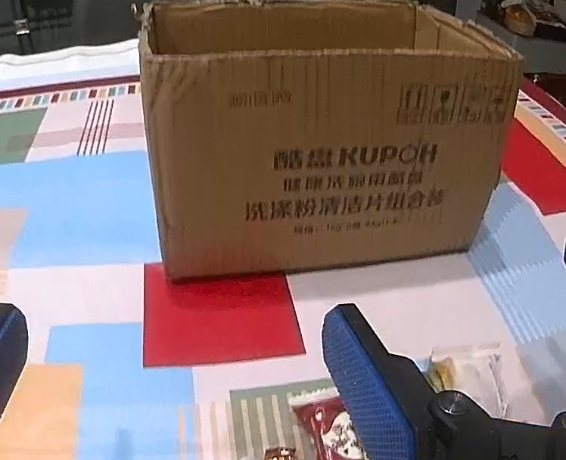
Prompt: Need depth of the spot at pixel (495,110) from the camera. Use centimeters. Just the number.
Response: 26.0

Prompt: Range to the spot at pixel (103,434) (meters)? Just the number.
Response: 0.218

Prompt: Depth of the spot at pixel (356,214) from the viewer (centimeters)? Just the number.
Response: 28.9

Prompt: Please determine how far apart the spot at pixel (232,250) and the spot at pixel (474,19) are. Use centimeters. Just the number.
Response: 269.7

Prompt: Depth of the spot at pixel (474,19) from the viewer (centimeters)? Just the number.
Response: 238.3

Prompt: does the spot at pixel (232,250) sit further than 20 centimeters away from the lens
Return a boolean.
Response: True

